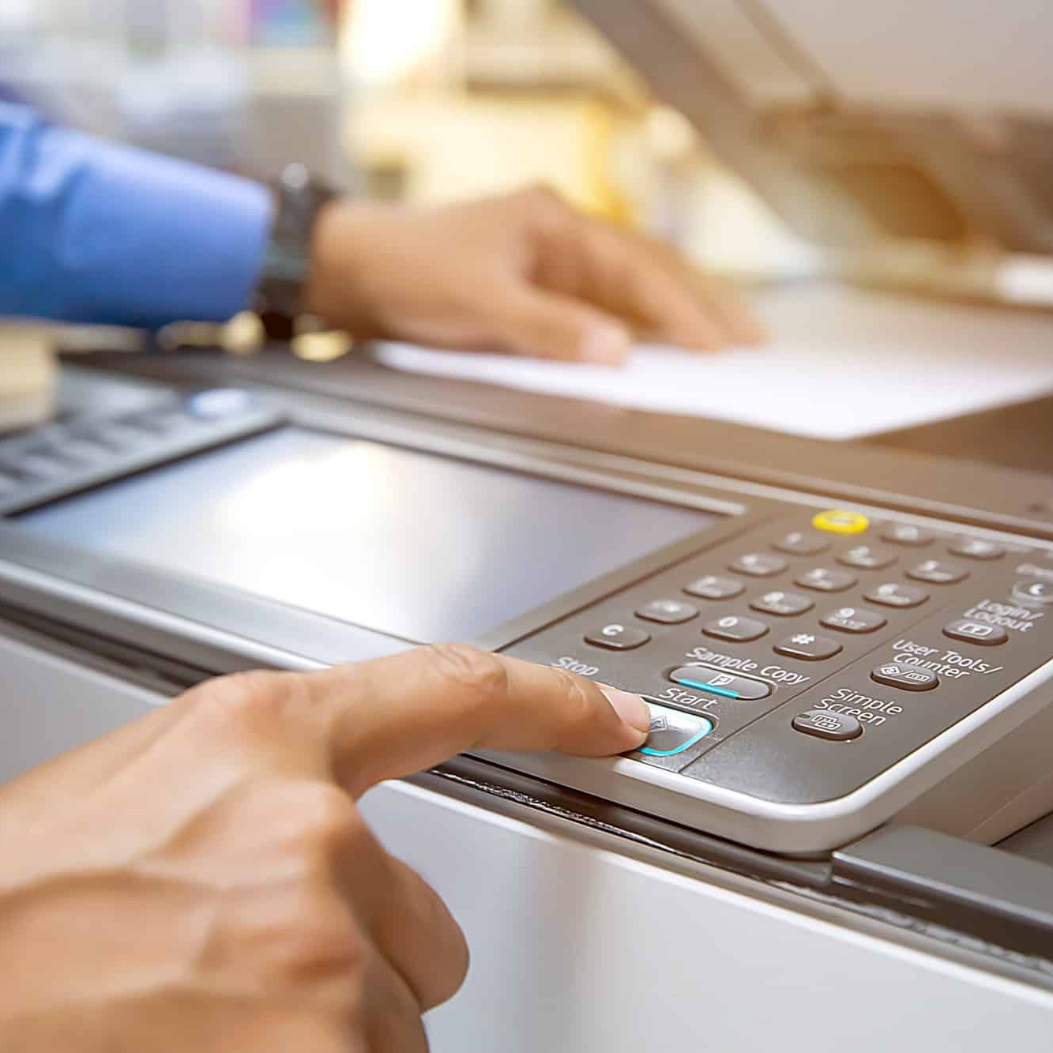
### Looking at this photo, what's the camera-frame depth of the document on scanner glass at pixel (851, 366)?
69.9 centimeters

